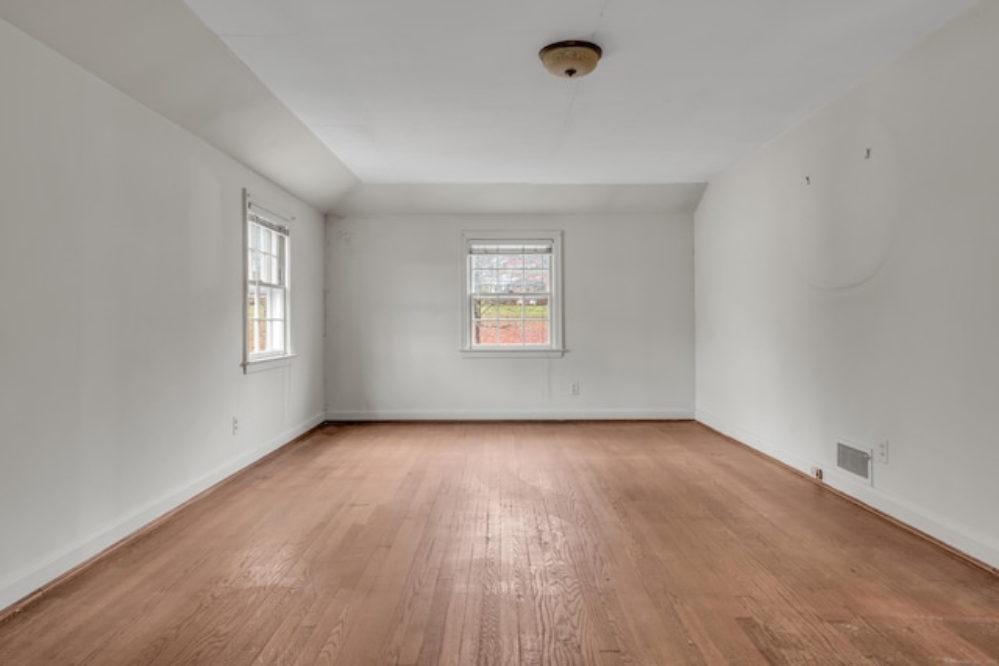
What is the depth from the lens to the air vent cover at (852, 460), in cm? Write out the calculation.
Opposite edges: (837, 443), (869, 479)
Actual size across the view ≈ 28.7 cm
Size in the image = sqrt((869 - 837)^2 + (479 - 443)^2) = 48 px
Focal length ≈ 590 px
Depth = focal length * actual size / size in the image = 590 * 28.7 / 48 = 352.8 cm
